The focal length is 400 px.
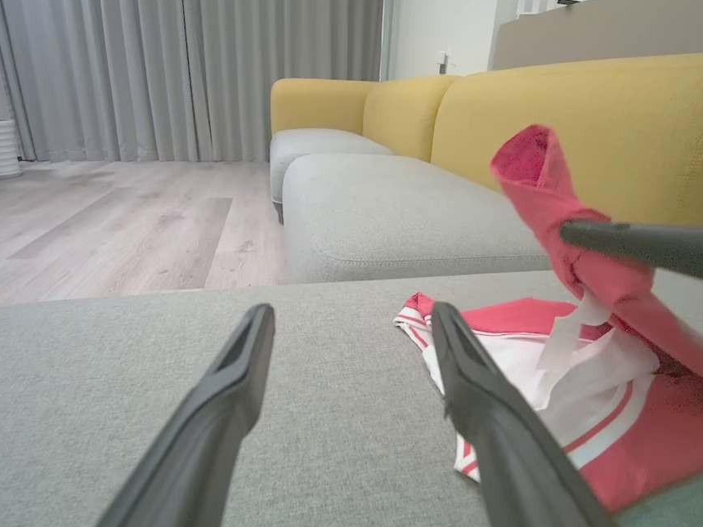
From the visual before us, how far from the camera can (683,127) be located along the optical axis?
641mm

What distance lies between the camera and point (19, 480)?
193 mm

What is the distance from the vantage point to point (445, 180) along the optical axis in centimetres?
106.0

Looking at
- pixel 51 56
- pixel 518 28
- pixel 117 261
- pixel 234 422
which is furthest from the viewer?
pixel 51 56

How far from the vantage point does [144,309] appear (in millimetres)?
377

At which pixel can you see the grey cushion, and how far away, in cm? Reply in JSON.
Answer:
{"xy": [30, 429], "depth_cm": 22.4}

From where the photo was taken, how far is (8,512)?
176mm

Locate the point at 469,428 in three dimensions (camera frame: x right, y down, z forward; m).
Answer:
(0.024, 0.034, 0.081)

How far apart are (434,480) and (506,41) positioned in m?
1.87

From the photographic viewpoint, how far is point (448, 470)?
207mm

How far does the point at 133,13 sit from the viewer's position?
2.95 metres

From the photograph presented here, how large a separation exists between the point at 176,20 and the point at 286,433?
3.62m

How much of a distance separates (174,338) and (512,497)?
0.31 metres

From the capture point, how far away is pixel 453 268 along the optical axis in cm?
63.6

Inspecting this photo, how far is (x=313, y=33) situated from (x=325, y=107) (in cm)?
100.3

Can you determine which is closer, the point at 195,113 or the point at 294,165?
the point at 294,165

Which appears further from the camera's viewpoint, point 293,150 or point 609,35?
point 293,150

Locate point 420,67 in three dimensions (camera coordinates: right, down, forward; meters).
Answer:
(0.432, -1.227, 2.552)
